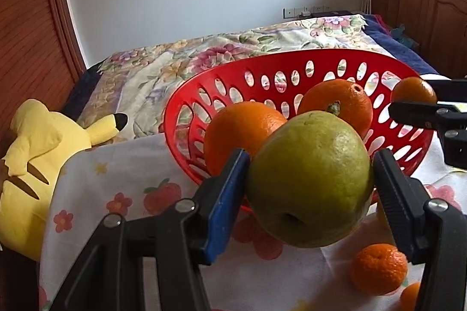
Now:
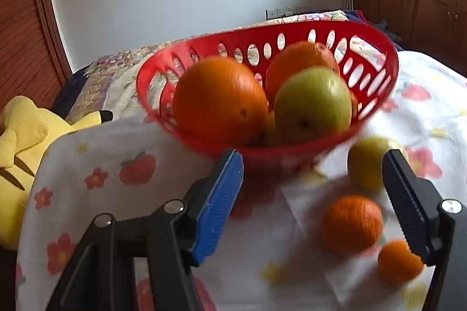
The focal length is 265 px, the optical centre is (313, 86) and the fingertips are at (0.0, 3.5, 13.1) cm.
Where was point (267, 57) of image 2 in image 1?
[295, 84]
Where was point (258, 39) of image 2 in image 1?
[285, 66]
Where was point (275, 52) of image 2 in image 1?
[303, 79]
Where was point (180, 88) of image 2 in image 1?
[211, 133]
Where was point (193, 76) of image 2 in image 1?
[225, 123]
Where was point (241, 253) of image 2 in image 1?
[271, 290]
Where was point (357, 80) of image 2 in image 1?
[388, 117]
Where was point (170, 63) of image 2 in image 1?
[196, 95]
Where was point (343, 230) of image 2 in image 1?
[372, 276]
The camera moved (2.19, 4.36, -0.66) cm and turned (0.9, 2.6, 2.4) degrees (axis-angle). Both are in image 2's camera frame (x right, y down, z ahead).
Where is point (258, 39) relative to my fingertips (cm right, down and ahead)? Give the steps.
In image 1: (285, 66)
Lens distortion: small
With the camera's turn undone = (285, 66) rotated by (-0.9, -2.6, -2.4) degrees = (272, 72)
Parallax in y = 72 - 39 = 33 px
Pixels from centre = 72 - 86 = -14 px
Depth = (focal length · move down - pixels from centre · move ahead) / parallax = (265 · 4.36 - (-14) · (-0.66)) / 33 = (1155.4 - 9.24) / 33 = 1146.16 / 33 = 34.7 cm
Right of the camera ≈ -7.5 cm
Down from the camera ≈ -6.3 cm
From the fingertips = (right, down, depth) - fingertips = (-7.5, -6.3, 34.7) - (0.0, 3.5, 13.1) = (-7.5, -9.8, 21.6) cm
Between the fingers? no
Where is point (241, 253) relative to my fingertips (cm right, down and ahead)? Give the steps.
In image 1: (271, 290)
Lens distortion: too large to triangulate
Depth by eye ≈ 17.2 cm
Right of the camera ≈ -5.7 cm
Down from the camera ≈ 13.1 cm
From the fingertips = (right, down, depth) - fingertips = (-5.7, 13.1, 17.2) - (0.0, 3.5, 13.1) = (-5.7, 9.6, 4.1) cm
Between the fingers? no
